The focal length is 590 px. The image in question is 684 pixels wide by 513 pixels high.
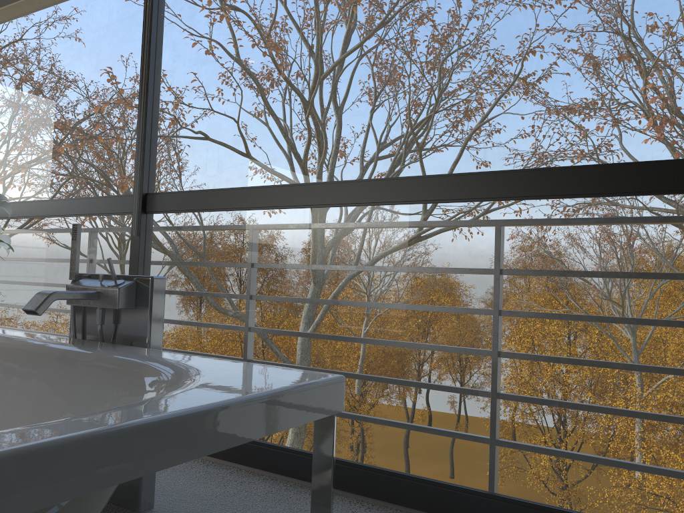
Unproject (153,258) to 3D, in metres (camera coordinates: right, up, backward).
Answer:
(-1.32, -0.06, -4.15)

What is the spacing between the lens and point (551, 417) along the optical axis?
314 centimetres

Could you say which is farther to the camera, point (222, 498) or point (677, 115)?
point (677, 115)

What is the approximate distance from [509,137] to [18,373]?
2808mm

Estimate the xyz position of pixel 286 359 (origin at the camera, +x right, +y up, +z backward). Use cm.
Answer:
(-131, -258, -1409)

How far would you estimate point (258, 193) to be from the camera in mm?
2321

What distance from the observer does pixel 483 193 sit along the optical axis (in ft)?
6.06

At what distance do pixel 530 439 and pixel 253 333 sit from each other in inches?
1919

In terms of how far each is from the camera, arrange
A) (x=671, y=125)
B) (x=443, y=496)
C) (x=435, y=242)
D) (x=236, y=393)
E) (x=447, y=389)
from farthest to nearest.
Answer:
(x=671, y=125)
(x=447, y=389)
(x=435, y=242)
(x=443, y=496)
(x=236, y=393)

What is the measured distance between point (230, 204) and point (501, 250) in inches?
128

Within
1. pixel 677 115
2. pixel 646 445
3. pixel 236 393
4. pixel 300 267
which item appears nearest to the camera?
pixel 236 393

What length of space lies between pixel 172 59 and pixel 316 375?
369 cm

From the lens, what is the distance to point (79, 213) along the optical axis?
2907 millimetres

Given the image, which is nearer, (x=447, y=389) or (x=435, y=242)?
(x=435, y=242)

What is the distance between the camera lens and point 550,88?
3499 millimetres

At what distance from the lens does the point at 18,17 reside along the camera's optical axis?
747 centimetres

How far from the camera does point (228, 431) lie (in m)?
1.04

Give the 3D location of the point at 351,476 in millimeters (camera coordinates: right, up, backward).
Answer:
(33, -774, -2027)

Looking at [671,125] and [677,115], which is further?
[677,115]

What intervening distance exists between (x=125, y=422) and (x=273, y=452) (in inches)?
56.1

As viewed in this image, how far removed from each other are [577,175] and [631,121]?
199 cm

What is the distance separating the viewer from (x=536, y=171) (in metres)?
1.77

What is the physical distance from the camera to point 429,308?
15.7ft
